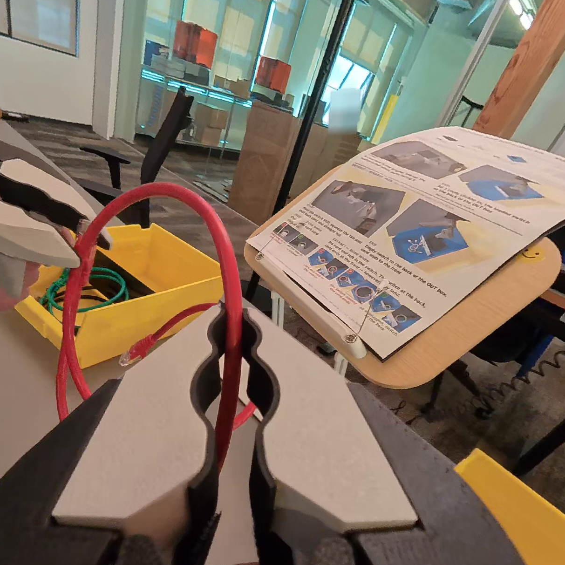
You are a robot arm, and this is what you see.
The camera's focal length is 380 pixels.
<question>From this vantage point, how far off is the surface at (441, 466)?
(1) 73 mm (2) 35 mm (3) 152 mm</question>
<answer>1</answer>
<question>which one is more distant the surface at (514, 366) or the surface at (122, 411)
(1) the surface at (514, 366) (2) the surface at (122, 411)</question>
<answer>1</answer>
<question>What distance is the surface at (45, 477) from the camera at?
(1) 21 mm (2) 30 mm (3) 59 mm (4) 42 mm</question>
<answer>3</answer>
<question>Compute the depth of the surface at (158, 58) in camera coordinates.
(1) 11245 mm (2) 5120 mm</question>
<answer>2</answer>
<question>Depth to the surface at (206, 358), please.
(1) 99 mm (2) 147 mm</question>
<answer>1</answer>
<question>I need the actual distance from the surface at (158, 58) to the surface at (514, 366), not the on-screen one.
(1) 1159 mm (2) 548 mm (3) 2450 mm (4) 5182 mm</question>
<answer>4</answer>
